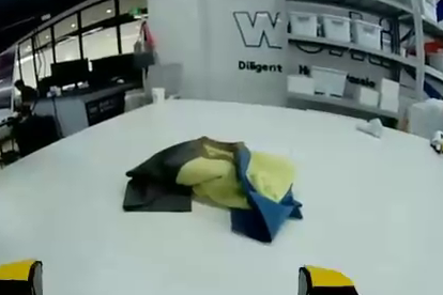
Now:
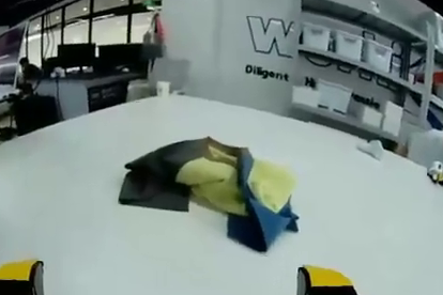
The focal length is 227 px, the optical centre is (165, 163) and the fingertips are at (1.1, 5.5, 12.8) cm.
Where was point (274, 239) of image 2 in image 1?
[278, 229]
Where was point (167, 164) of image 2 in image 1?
[166, 167]
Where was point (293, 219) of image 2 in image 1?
[296, 207]
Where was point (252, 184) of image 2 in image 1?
[251, 177]
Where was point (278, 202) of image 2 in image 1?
[279, 192]
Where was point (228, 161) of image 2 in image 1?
[225, 158]
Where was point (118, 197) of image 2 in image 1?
[122, 204]
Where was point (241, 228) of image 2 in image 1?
[244, 221]
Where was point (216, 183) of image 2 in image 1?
[215, 180]
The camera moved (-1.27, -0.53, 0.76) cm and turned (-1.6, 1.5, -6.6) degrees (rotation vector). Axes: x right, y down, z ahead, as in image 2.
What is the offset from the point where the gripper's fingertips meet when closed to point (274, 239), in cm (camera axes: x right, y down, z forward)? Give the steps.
Same point in image 1: (278, 229)
Lens distortion: too large to triangulate
Estimated depth ≈ 26.1 cm
Right of the camera ≈ 14.3 cm
Down from the camera ≈ 10.0 cm
From the fingertips = (right, down, depth) - fingertips = (14.3, 10.0, 26.1) - (1.1, 5.5, 12.8) = (13.2, 4.5, 13.3) cm
Between the fingers? no
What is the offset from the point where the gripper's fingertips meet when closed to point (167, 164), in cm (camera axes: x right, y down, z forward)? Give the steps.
Same point in image 1: (166, 167)
Lens distortion: small
Corrected for the turn = (166, 167) rotated by (1.6, -1.5, 6.6) degrees = (160, 160)
Shift in x = 160 - 167 = -7 px, too small to triangulate
Estimated depth ≈ 37.3 cm
Right of the camera ≈ 0.3 cm
Down from the camera ≈ 0.0 cm
From the fingertips = (right, down, depth) - fingertips = (0.3, 0.0, 37.3) - (1.1, 5.5, 12.8) = (-0.8, -5.5, 24.5) cm
Between the fingers? no
